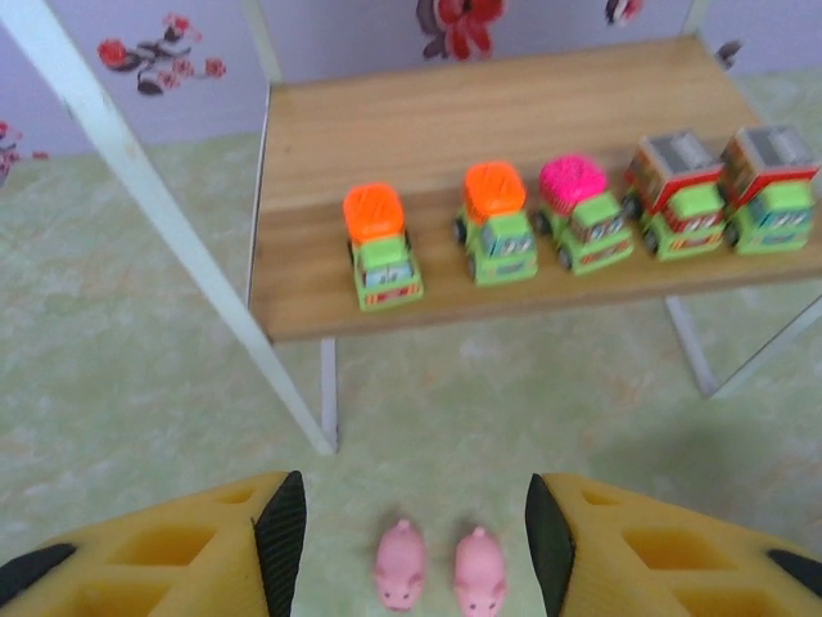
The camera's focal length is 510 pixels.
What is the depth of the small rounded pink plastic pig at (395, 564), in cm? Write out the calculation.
True span ≈ 3.0 cm
Edge pixels: (375, 564), (424, 564)
Span in pixels = 424 - 375 = 49 px
Distance = focal length * true span / span in pixels = 510 * 3.0 / 49 = 31.2 cm
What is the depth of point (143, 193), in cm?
15.1
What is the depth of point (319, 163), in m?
0.293
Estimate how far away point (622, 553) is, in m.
0.061
